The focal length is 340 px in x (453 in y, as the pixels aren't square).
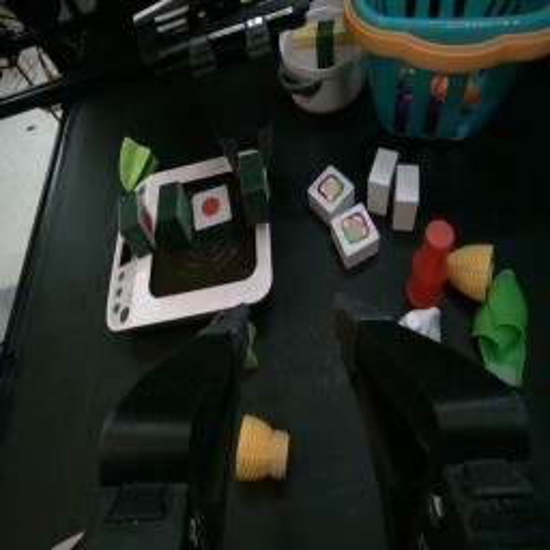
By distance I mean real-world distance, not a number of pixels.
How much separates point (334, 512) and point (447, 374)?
21.8 cm

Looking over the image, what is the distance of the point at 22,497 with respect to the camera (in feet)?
1.019

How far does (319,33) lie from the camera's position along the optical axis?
1.299 feet

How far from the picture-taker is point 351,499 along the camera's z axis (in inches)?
10.42

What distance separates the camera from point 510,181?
35.5cm

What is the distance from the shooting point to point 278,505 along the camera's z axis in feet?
0.891

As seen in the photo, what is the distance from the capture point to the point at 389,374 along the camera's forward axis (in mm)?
94

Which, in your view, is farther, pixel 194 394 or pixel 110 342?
pixel 110 342

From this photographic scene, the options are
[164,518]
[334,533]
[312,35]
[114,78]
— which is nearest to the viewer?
[164,518]

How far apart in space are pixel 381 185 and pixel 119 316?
0.282 m

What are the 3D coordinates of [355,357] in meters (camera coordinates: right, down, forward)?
(0.030, 0.022, 0.124)

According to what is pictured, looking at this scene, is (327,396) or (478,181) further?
(478,181)

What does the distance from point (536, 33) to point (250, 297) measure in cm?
28.2

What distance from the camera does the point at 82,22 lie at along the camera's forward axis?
0.653 m

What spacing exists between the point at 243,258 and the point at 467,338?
21.3 cm

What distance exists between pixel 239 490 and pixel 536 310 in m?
0.285

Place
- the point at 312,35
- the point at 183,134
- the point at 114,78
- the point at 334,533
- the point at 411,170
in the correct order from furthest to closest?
1. the point at 114,78
2. the point at 183,134
3. the point at 312,35
4. the point at 411,170
5. the point at 334,533

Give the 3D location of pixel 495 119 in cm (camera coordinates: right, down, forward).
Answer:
(26.0, -13.8, 39.3)

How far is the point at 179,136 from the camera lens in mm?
477

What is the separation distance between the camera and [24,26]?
2.220ft

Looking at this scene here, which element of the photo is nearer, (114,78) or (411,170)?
(411,170)

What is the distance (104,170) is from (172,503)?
1.607 ft

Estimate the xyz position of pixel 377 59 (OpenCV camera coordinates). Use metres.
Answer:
(0.102, -0.161, 0.332)
